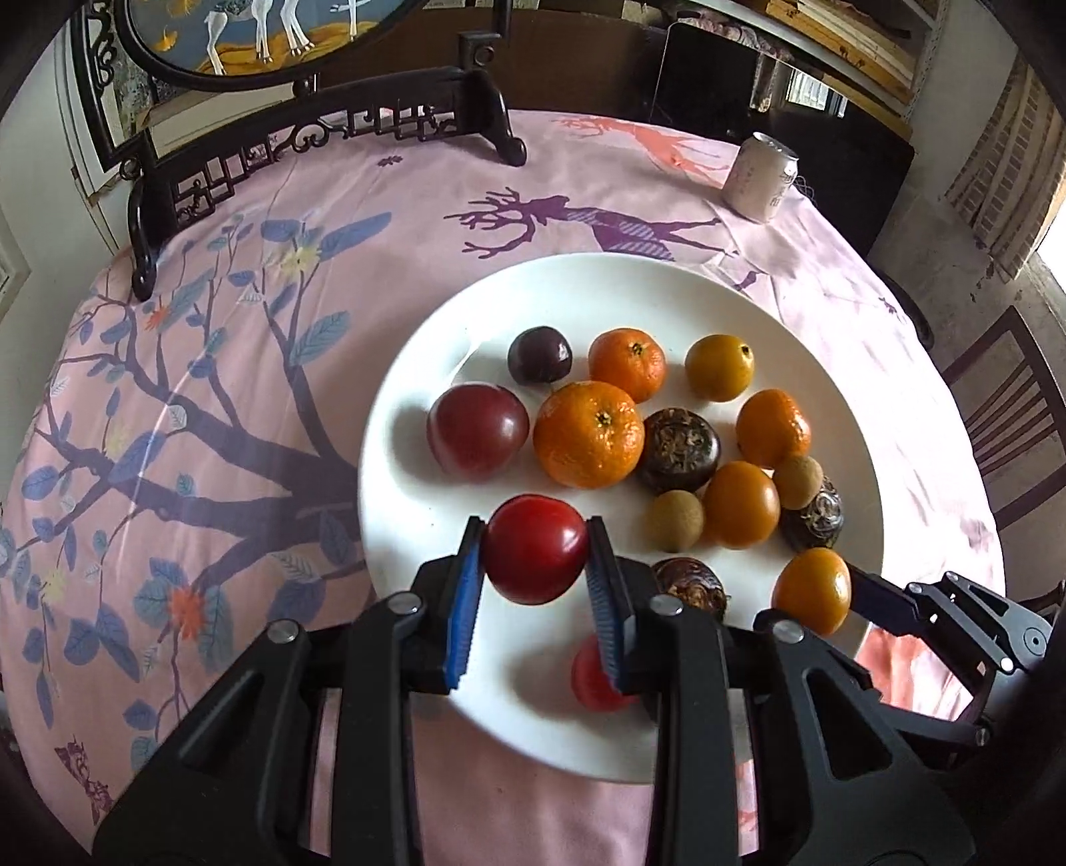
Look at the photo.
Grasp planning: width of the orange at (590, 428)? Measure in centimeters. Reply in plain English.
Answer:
In reality, the orange at (590, 428) is 4.4 cm wide.
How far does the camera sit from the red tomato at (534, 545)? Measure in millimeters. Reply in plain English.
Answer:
The depth of the red tomato at (534, 545) is 105 mm.
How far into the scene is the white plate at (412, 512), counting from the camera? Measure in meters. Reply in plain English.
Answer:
Relative to the camera, the white plate at (412, 512) sits at a depth of 0.149 m.
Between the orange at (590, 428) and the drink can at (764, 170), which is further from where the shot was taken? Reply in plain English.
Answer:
When the drink can at (764, 170) and the orange at (590, 428) are compared by camera distance, the farther is the drink can.
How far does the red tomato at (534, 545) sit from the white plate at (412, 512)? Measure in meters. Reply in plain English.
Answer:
The distance from the white plate at (412, 512) to the red tomato at (534, 545) is 0.064 m.
